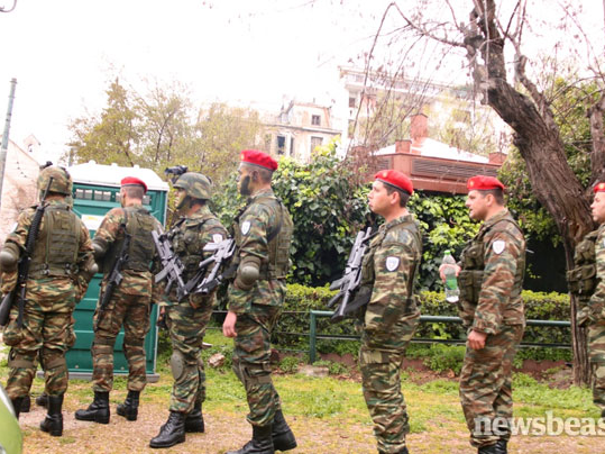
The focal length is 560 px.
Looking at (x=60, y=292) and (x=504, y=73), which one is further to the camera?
(x=504, y=73)

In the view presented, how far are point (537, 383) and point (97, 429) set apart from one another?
568cm

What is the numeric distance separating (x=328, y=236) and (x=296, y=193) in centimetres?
93

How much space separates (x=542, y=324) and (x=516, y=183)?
2.72 meters

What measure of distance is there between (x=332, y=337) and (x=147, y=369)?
2.55m

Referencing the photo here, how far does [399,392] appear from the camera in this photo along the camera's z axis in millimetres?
3839

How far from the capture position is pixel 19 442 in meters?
2.11

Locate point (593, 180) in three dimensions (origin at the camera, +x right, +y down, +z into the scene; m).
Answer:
(3.56, -0.57, 6.88)

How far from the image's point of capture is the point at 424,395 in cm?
707

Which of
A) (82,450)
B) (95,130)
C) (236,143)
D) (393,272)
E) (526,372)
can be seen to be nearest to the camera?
(393,272)

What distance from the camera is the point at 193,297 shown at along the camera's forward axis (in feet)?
15.5

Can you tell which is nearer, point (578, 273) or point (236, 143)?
point (578, 273)

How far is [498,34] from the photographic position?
6.69m

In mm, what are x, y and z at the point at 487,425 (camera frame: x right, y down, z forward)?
(1332, 1425, 4048)

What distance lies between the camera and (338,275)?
10.3 metres

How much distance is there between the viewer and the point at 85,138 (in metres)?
17.6

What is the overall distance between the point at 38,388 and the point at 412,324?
4677 mm

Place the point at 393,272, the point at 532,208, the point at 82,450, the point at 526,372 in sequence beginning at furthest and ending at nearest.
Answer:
the point at 532,208, the point at 526,372, the point at 82,450, the point at 393,272

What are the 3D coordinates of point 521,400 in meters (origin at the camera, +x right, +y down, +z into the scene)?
(2.64, 2.09, 6.79)

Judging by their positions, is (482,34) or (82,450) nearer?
(82,450)

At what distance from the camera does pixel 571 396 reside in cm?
674

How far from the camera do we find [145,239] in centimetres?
572

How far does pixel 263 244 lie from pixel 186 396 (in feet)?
4.96
